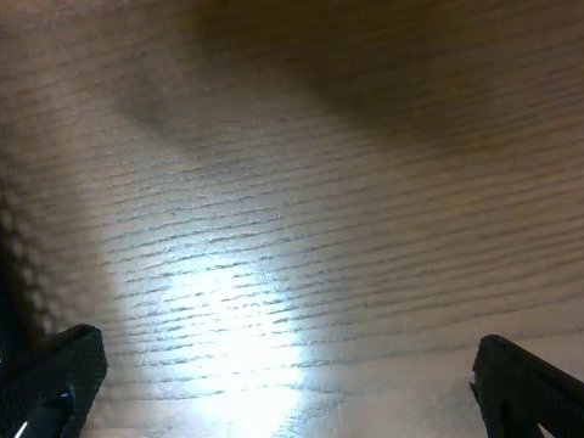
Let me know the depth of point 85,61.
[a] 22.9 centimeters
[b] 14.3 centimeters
b
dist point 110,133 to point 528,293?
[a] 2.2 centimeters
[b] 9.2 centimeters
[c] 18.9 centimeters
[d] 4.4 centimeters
c
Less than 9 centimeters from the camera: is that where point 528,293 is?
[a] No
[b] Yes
a
